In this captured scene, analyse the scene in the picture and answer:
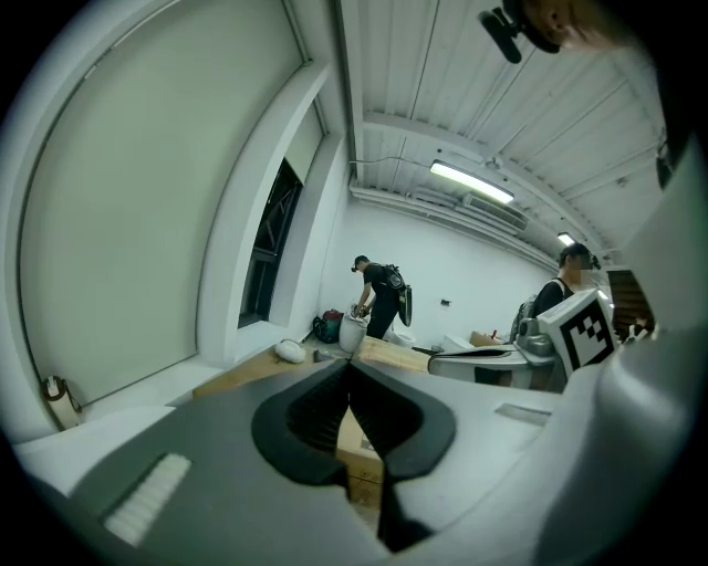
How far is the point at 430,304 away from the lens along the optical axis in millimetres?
2964

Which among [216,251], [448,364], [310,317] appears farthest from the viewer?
[310,317]

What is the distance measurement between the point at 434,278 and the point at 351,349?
198.8 cm

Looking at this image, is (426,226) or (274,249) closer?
(274,249)

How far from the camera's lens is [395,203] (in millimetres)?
2624

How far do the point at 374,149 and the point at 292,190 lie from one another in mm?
1402

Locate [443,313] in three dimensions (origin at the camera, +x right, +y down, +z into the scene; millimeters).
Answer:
(1774, 637, 2949)

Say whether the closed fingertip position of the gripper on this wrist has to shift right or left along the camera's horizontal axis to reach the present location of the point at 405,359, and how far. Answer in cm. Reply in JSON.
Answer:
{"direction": "right", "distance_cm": 35.5}

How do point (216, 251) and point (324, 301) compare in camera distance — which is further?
point (324, 301)

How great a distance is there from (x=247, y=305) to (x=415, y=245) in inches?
110.97

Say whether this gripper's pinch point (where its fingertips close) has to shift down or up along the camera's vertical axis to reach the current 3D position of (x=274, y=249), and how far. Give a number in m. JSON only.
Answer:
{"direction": "up", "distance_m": 0.354}

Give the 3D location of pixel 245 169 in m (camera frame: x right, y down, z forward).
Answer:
(-0.549, -0.576, 0.683)

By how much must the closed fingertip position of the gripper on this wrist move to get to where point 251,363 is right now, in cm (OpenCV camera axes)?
(-50.5, 36.1, 60.2)

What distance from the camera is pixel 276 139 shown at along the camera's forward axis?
0.686 metres

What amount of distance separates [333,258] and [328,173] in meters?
1.490

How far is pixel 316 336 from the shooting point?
2.614 meters

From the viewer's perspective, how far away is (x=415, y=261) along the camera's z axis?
9.735 feet

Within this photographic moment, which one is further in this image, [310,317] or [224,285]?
[310,317]

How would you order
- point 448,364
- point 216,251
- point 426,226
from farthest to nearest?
point 426,226, point 216,251, point 448,364

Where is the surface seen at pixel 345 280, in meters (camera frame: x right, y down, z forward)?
(-0.100, -0.005, 3.034)

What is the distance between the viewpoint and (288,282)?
5.102 ft

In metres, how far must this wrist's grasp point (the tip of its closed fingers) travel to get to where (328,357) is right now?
0.966

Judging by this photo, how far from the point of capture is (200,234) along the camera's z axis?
594 mm

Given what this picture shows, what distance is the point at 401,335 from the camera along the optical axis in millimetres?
2506

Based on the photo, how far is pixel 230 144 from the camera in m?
0.563

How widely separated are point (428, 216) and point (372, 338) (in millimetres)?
2655

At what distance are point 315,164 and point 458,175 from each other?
162.2 cm
